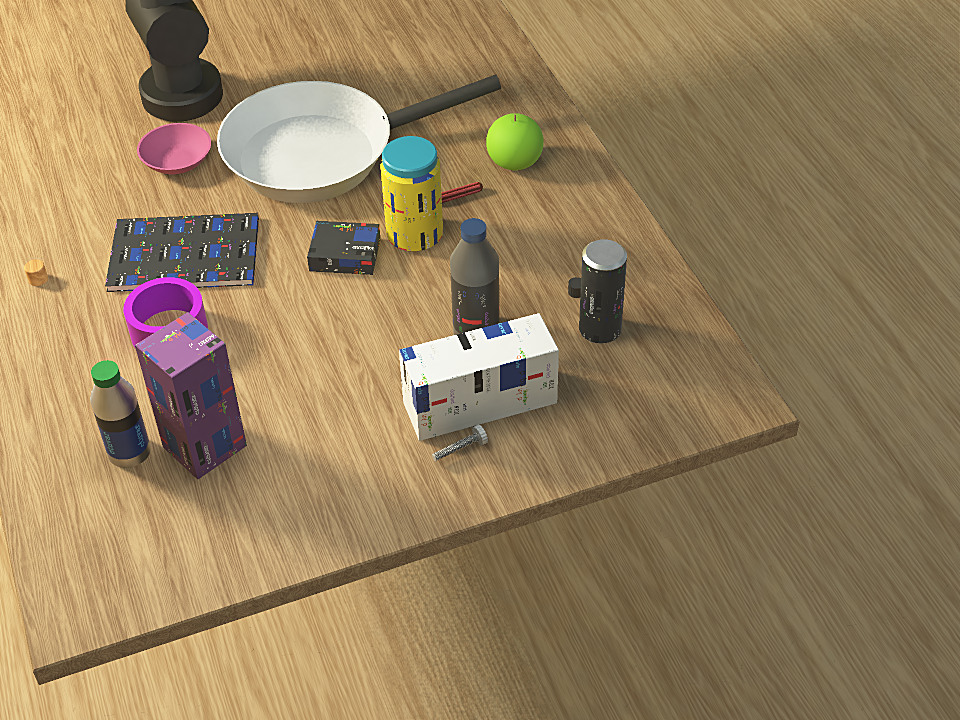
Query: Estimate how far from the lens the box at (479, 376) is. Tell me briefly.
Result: Depth: 5.5 ft.
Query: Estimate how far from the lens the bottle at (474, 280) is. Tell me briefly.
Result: Depth: 5.7 ft.
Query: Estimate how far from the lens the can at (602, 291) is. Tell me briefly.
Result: Depth: 5.8 ft.
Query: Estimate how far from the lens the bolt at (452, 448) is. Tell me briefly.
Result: Depth: 5.6 ft.
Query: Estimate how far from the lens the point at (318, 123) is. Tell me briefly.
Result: Depth: 7.0 ft.
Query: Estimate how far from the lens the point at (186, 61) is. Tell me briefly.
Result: Depth: 6.8 ft.
